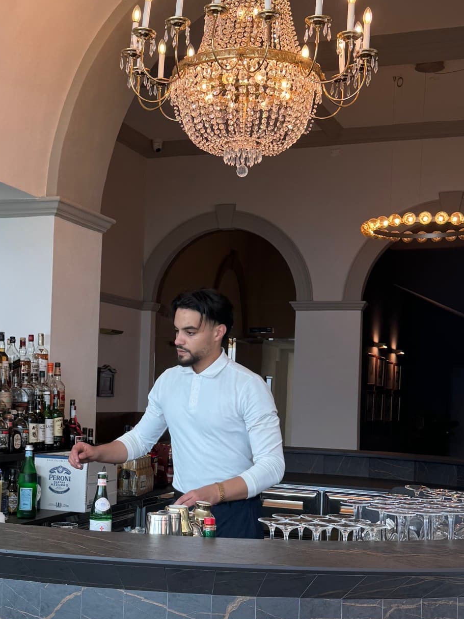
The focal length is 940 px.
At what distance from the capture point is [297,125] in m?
5.16

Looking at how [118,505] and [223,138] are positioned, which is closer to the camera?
[118,505]

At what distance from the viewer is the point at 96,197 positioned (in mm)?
5548

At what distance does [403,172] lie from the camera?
32.5 ft

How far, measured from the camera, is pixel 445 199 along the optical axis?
9802 mm

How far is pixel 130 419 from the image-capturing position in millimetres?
9967

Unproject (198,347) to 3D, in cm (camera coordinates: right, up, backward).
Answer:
(-13, -14, -347)

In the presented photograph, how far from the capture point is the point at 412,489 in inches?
169

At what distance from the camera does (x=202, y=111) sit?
5024mm

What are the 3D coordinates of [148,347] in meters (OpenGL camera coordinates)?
(-0.95, -0.44, -10.59)

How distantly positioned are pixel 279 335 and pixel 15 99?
33.0 ft

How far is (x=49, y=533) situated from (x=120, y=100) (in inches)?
152

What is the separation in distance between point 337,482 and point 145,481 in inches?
48.6

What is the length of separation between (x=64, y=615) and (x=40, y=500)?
6.03ft

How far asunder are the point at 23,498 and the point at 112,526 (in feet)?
1.80

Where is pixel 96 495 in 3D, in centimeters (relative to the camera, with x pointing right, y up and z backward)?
(-58, -80, -395)

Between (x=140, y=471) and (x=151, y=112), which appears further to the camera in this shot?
(x=151, y=112)

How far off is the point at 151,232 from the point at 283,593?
29.2 feet

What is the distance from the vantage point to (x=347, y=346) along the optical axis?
384 inches

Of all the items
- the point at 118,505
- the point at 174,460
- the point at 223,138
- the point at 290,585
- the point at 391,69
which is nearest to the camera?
the point at 290,585

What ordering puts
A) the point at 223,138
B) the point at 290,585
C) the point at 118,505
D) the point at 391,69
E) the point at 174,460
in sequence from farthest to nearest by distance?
the point at 391,69
the point at 223,138
the point at 118,505
the point at 174,460
the point at 290,585

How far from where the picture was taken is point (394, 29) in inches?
332

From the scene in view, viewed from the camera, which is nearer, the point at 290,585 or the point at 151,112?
the point at 290,585
